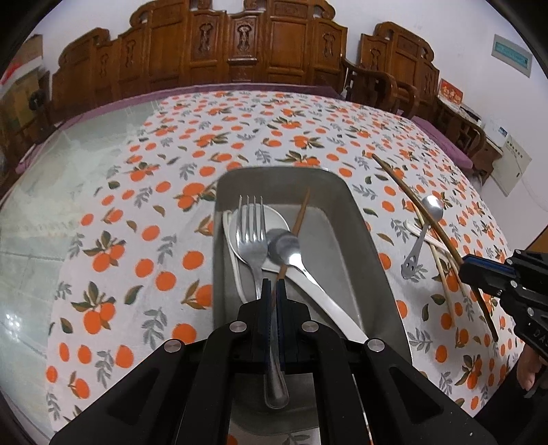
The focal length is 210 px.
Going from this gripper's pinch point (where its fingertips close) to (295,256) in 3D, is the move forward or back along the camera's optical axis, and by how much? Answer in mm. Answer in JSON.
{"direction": "forward", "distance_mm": 47}

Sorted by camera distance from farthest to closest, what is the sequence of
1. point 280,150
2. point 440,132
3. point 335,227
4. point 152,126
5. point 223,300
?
point 440,132
point 152,126
point 280,150
point 335,227
point 223,300

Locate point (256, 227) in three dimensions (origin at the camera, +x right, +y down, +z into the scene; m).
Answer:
(-0.015, -0.005, 0.184)

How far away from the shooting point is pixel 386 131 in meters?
0.446

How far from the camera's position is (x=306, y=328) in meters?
0.077

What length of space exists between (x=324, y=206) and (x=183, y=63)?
4.072 feet

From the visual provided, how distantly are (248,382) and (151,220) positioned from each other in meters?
0.194

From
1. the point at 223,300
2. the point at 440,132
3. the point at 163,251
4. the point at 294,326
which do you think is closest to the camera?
the point at 294,326

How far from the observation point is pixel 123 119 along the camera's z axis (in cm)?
39.2

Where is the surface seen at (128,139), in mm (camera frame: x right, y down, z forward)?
(-293, -188, 320)

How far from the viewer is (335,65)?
0.915m

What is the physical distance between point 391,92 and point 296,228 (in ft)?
2.516

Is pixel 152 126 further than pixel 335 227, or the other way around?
pixel 152 126

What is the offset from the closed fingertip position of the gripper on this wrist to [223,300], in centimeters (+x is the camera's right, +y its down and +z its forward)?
(-4.0, 1.9, 3.0)

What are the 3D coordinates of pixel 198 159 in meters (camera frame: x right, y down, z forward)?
(-0.111, -0.108, 0.283)

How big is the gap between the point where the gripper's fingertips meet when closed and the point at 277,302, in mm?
31

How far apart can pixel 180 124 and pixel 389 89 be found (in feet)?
2.436

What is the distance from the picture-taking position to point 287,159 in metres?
0.300

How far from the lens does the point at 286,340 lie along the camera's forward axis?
75 millimetres

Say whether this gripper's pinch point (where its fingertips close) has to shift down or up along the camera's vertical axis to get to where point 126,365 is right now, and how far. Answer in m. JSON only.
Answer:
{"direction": "down", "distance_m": 0.078}

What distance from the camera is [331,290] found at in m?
0.184

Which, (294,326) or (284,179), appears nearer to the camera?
(294,326)

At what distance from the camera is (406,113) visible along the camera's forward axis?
0.652 meters

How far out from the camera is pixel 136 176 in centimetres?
25.1

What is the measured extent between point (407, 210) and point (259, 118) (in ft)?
1.066

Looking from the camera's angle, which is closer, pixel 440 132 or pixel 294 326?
pixel 294 326

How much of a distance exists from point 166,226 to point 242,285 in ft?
0.363
